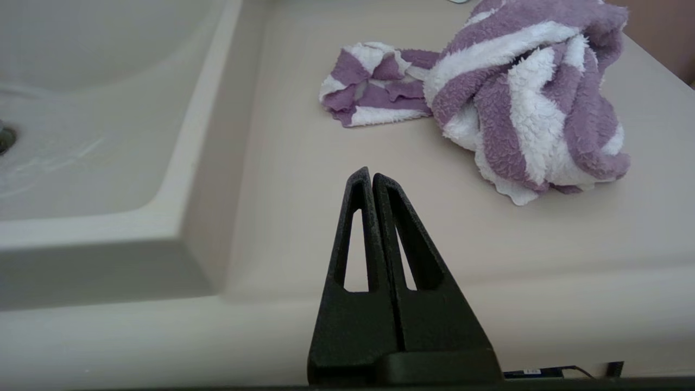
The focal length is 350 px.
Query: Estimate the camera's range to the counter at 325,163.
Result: I'd say 258 millimeters.
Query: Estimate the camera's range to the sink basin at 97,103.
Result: I'd say 375 millimeters.
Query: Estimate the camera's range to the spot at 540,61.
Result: I'd say 196 millimeters.
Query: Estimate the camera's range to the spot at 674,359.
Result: I'd say 185 millimeters.
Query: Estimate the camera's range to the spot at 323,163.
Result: I'd say 258 millimeters.
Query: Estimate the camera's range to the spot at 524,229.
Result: I'd say 216 millimeters.
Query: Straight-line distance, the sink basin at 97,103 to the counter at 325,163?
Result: Estimated: 291 millimeters.
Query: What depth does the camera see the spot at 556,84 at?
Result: About 192 millimeters.
